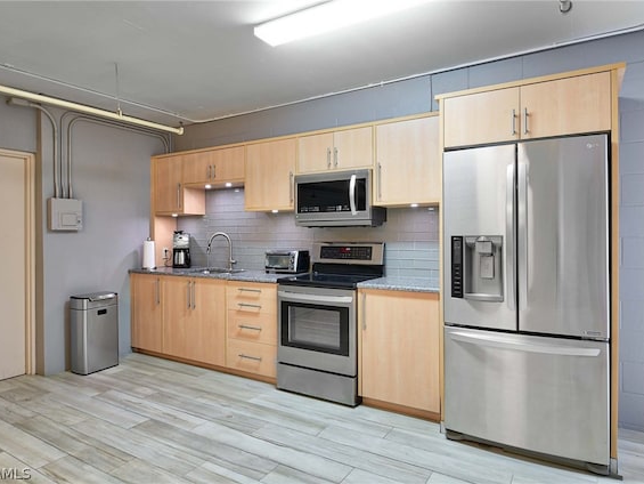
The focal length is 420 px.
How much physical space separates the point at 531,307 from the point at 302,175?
86.4 inches

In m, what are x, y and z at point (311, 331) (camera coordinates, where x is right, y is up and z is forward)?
(-0.09, -0.76, 3.53)

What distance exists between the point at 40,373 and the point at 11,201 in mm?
1686

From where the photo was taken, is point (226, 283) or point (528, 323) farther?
point (226, 283)

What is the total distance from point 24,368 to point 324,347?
299 centimetres

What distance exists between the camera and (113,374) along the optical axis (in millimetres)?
4050

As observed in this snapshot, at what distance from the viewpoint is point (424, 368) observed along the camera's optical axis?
304 cm

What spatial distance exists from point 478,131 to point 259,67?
1.81m

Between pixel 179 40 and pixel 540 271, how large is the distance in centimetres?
281

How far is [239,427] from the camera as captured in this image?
117 inches

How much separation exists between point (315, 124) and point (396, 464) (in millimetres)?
3072

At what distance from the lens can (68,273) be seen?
419 centimetres

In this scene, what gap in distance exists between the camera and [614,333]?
7.78 ft

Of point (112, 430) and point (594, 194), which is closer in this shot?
point (594, 194)

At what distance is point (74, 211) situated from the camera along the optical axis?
4143 mm

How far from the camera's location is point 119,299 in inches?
182

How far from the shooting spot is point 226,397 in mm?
3509

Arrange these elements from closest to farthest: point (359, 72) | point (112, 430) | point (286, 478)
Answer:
1. point (286, 478)
2. point (112, 430)
3. point (359, 72)

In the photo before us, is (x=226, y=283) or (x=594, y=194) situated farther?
(x=226, y=283)

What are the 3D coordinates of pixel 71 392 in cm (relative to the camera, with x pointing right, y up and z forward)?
(-219, -131, 359)

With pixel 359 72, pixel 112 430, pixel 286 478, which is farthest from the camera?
pixel 359 72

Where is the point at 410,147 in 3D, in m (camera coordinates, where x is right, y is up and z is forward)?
(0.71, 0.75, 3.35)

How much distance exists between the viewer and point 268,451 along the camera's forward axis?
2643 millimetres
